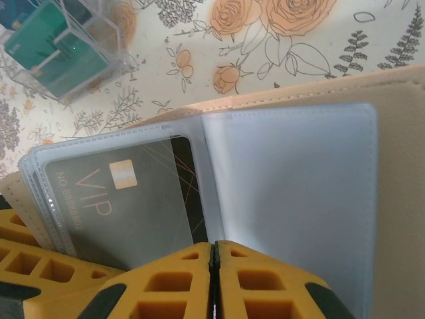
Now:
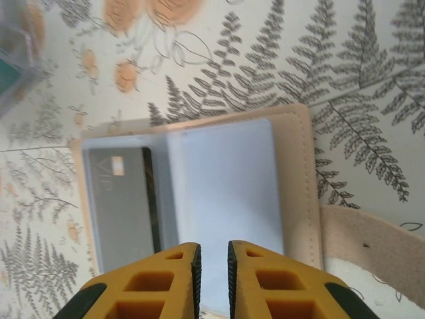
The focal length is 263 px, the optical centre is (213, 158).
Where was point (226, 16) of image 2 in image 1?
[352, 34]
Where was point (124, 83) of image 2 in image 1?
[222, 85]
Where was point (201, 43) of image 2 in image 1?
[320, 56]
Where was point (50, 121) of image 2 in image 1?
[127, 113]
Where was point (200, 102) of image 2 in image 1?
hidden
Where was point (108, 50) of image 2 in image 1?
[209, 52]
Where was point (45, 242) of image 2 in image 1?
hidden
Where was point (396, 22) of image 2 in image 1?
out of view
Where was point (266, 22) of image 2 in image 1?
[399, 44]
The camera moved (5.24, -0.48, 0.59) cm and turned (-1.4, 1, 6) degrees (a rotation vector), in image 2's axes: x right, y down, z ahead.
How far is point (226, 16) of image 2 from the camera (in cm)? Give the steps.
Match in image 1: (352, 34)
Lens distortion: small
With the camera's turn undone = (352, 34) rotated by (1.4, -1, -6) degrees = (334, 13)
Disparity in x = 334 - 226 = 108 px
Pixels from centre = 334 - 213 = 121 px
Depth = (focal length * move right - pixels from centre * move ahead) / disparity = (263 * 5.24 - 121 * 0.59) / 108 = (1378.12 - 71.39) / 108 = 1306.73 / 108 = 12.1 cm
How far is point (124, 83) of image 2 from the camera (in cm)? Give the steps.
Match in image 1: (222, 85)
Lens distortion: small
With the camera's turn undone = (222, 85) rotated by (1.4, -1, -6) degrees = (209, 78)
Disparity in x = 209 - 124 = 85 px
Pixels from centre = 209 - 213 = -4 px
Depth = (focal length * move right - pixels from centre * move ahead) / disparity = (263 * 5.24 - (-4) * 0.59) / 85 = (1378.12 - (-2.36)) / 85 = 1380.48 / 85 = 16.2 cm
